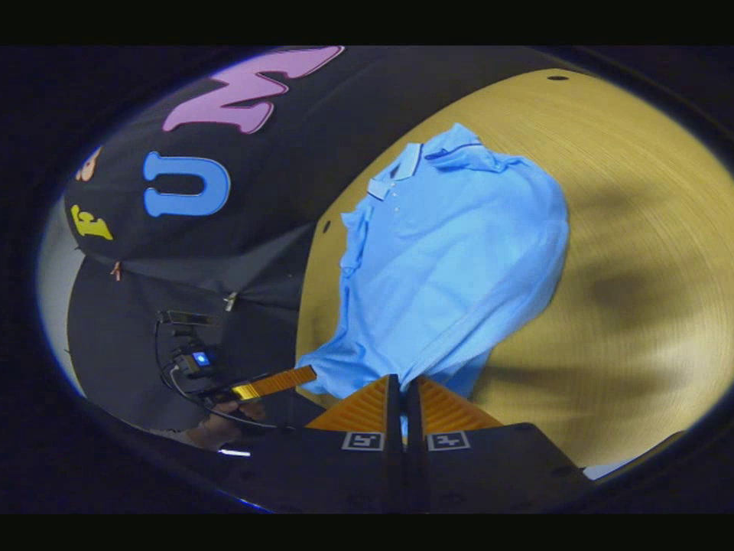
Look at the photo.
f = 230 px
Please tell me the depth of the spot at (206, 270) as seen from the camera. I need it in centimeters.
70.4 centimeters
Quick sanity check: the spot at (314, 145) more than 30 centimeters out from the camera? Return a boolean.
True
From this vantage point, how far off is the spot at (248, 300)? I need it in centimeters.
84.8 centimeters
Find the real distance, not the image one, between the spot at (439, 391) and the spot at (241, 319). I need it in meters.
0.982 meters
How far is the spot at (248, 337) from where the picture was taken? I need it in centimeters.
93.6 centimeters
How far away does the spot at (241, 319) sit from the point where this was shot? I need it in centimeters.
87.4 centimeters
